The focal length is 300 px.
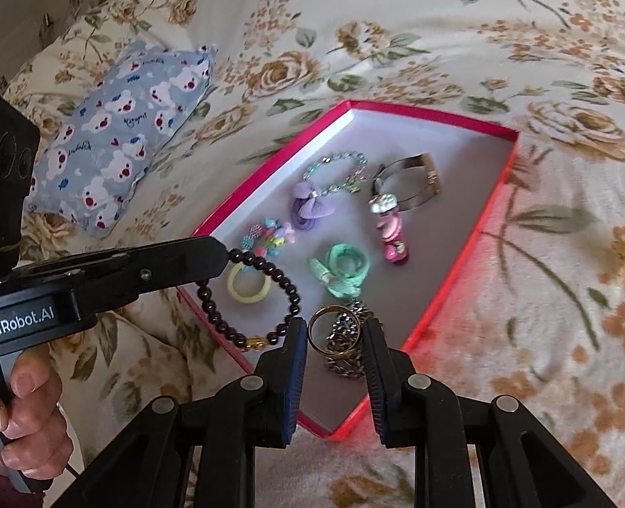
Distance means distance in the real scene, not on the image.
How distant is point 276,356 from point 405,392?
0.044 meters

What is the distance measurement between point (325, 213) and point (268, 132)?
0.242 meters

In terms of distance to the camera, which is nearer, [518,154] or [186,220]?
[518,154]

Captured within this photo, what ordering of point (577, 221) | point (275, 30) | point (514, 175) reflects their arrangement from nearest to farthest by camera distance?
point (577, 221), point (514, 175), point (275, 30)

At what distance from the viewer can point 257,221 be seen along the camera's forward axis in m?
0.289

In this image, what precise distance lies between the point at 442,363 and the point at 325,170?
0.722 ft

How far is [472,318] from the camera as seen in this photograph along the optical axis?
6.17 inches

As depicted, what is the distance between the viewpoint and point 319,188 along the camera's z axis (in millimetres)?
284

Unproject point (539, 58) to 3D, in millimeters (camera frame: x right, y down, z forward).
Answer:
(342, -300, 276)

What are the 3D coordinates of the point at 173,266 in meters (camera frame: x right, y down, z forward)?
(-0.060, 0.006, 0.118)

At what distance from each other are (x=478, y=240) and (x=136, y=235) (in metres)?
0.482

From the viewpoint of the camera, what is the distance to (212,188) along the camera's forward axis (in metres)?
0.379

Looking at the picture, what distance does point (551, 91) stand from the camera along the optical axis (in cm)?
24.0

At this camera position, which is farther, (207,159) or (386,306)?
(207,159)

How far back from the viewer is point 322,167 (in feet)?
1.004

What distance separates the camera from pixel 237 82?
0.584 m

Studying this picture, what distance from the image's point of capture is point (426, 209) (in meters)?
0.221
